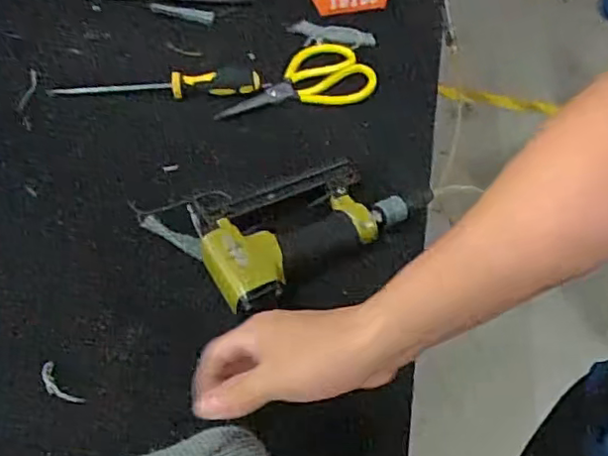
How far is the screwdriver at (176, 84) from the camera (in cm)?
75.8
